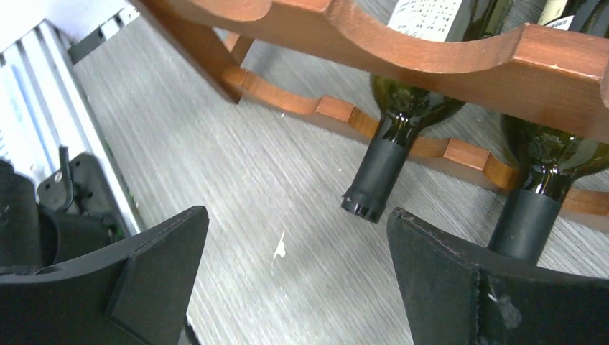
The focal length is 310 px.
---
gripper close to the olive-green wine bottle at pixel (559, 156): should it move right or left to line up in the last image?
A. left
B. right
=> B.
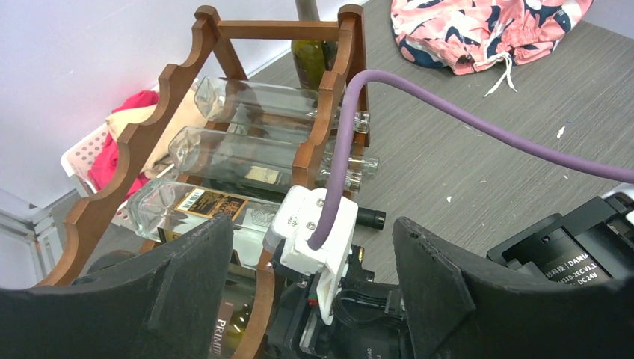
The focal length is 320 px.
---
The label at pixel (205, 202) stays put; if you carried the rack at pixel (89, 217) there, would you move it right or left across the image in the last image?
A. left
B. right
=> B.
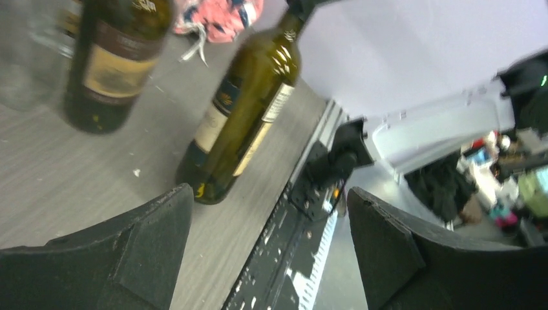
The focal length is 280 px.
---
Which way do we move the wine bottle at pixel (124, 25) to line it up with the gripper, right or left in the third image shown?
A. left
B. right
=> B.
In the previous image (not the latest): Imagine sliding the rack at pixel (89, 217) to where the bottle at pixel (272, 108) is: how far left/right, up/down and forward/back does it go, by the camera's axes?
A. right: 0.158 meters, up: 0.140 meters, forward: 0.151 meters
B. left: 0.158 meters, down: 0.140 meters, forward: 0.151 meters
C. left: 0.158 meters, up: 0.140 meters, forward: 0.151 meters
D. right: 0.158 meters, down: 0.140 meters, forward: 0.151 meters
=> A.
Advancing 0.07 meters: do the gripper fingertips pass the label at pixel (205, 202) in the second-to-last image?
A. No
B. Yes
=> A.
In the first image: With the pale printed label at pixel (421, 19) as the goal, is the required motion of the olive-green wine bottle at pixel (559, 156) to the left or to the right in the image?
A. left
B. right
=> A.
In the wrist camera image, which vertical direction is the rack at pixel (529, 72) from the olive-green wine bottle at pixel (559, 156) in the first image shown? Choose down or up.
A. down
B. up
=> B.
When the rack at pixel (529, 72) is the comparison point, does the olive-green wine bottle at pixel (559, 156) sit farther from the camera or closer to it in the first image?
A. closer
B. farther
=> B.
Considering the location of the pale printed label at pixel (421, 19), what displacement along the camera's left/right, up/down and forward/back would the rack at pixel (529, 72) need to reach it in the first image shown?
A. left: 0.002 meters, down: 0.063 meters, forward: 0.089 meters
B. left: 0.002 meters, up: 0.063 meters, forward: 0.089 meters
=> B.
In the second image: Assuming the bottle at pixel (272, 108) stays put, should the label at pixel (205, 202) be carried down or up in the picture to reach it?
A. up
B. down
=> A.
